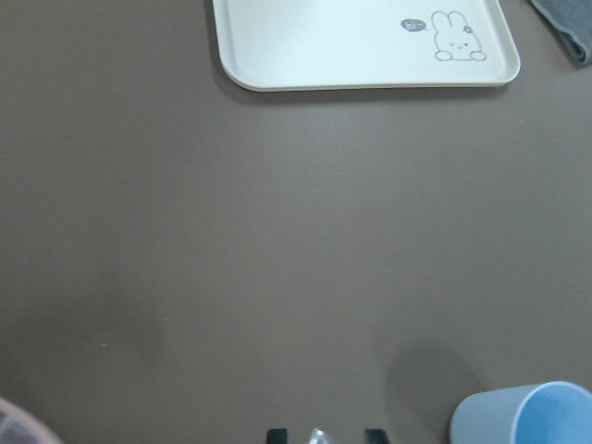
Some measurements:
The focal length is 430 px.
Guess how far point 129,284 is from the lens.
Around 30.0 cm.
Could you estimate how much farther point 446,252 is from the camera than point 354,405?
Around 6.1 cm.
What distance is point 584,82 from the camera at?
Around 49.0 cm.
